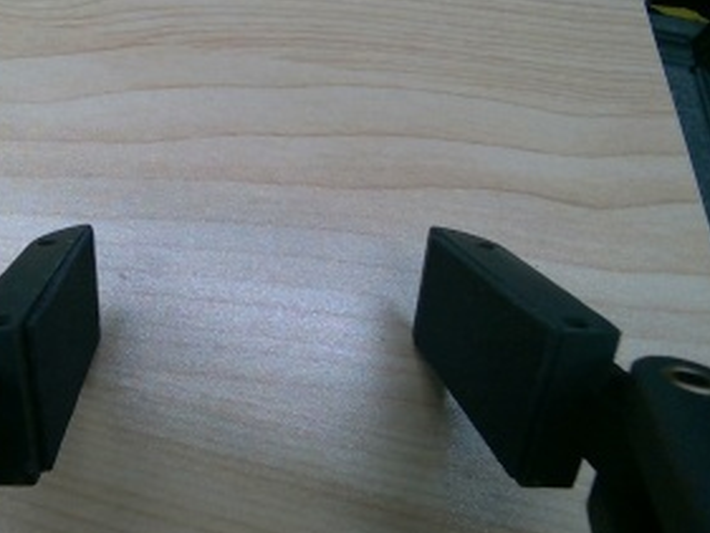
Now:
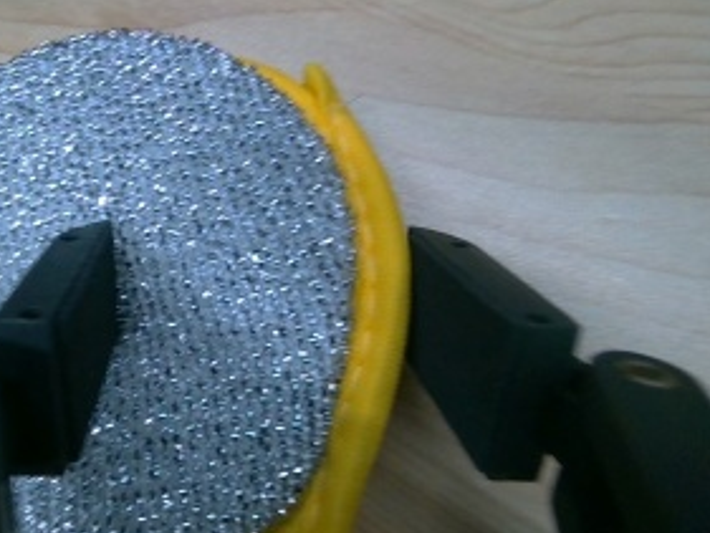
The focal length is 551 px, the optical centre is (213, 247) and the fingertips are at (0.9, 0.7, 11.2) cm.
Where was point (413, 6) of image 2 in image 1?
out of view
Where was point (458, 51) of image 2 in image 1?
out of view
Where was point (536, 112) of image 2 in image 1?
[32, 53]
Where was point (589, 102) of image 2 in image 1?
[72, 41]
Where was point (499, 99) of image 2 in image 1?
[3, 48]
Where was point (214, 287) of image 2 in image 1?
out of view
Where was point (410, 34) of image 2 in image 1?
out of view
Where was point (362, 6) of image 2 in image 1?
out of view
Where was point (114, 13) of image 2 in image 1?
out of view
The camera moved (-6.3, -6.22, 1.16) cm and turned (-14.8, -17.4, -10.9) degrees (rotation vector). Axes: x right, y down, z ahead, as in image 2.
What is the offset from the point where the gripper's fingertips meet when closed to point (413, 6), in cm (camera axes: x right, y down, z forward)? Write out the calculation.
In image 1: out of view, so can't triangulate
Depth ≈ 13.4 cm
Right of the camera = (x - centre x) × depth / focal length = (413 - 213) × 13.4 / 551 = 4.9 cm
Down from the camera = (y - centre y) × depth / focal length = (6 - 247) × 13.4 / 551 = -5.9 cm
From the fingertips = (right, down, depth) - fingertips = (4.9, -5.9, 13.4) - (0.9, 0.7, 11.2) = (4.0, -6.6, 2.2) cm
If I closed now, would that point be between the fingertips? no
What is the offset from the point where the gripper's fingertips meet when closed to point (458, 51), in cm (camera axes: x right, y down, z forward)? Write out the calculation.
In image 1: out of view, so can't triangulate
Depth ≈ 12.9 cm
Right of the camera = (x - centre x) × depth / focal length = (458 - 213) × 12.9 / 551 = 5.7 cm
Down from the camera = (y - centre y) × depth / focal length = (51 - 247) × 12.9 / 551 = -4.6 cm
From the fingertips = (right, down, depth) - fingertips = (5.7, -4.6, 12.9) - (0.9, 0.7, 11.2) = (4.8, -5.3, 1.7) cm
If I closed now, would that point be between the fingertips? no
